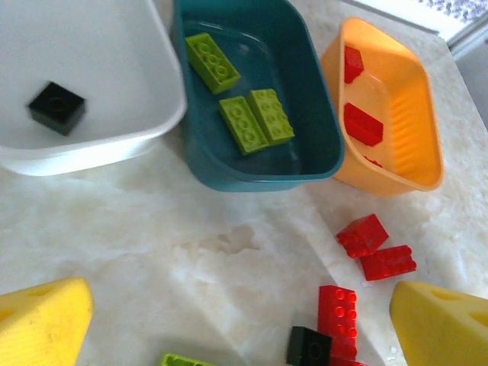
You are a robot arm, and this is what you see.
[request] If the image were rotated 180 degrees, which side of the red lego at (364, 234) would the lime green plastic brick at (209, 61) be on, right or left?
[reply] right
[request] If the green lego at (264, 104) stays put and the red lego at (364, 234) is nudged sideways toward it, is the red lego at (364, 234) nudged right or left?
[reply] left
